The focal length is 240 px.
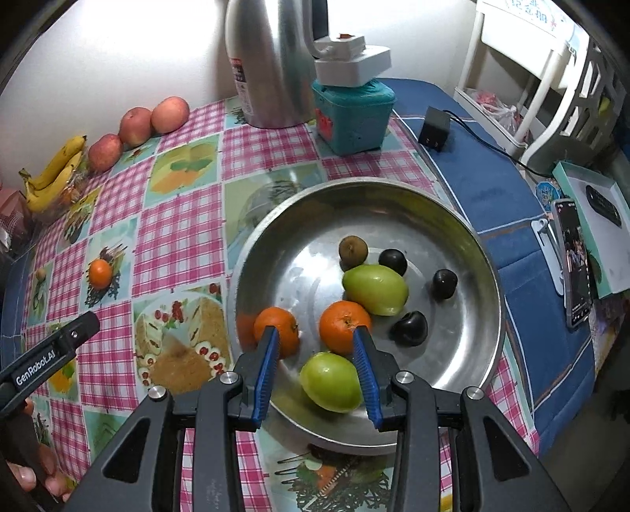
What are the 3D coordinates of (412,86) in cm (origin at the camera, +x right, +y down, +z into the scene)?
(20.8, -38.9, 36.8)

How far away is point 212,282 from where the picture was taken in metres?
0.216

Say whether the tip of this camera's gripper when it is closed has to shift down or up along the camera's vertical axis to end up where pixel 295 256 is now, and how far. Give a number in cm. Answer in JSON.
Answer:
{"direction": "up", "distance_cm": 5.0}

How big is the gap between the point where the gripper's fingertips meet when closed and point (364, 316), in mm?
54

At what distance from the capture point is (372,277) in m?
0.175

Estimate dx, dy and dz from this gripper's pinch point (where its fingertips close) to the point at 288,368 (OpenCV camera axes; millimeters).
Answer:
(-22, 42, 54)

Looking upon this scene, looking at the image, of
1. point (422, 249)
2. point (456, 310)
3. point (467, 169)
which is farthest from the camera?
point (467, 169)

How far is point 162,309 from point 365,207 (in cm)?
22.7

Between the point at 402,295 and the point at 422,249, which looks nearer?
the point at 402,295

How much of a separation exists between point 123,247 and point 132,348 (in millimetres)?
131

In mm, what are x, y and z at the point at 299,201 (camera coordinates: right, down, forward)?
(-13, -61, 208)

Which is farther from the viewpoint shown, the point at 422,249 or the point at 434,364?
the point at 422,249

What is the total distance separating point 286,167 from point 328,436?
273 mm

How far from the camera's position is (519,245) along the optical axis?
22.0cm

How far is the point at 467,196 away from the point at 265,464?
0.355 meters

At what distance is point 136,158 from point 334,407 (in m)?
0.474

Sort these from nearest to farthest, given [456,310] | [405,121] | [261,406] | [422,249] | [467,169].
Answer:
[261,406]
[456,310]
[422,249]
[467,169]
[405,121]

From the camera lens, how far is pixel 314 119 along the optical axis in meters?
0.311

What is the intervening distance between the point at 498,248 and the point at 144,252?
414 mm

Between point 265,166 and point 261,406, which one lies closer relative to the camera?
point 261,406

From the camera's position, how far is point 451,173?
26.2 cm

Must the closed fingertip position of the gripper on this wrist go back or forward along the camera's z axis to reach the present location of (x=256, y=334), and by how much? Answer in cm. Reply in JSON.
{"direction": "forward", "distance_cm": 4.3}

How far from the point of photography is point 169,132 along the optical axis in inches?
13.06

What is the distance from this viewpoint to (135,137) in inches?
11.90

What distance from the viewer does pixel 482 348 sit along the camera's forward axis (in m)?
0.162

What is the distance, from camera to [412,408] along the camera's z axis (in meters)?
0.060

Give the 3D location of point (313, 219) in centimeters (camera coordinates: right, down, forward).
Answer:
(-0.1, -4.7, 22.3)
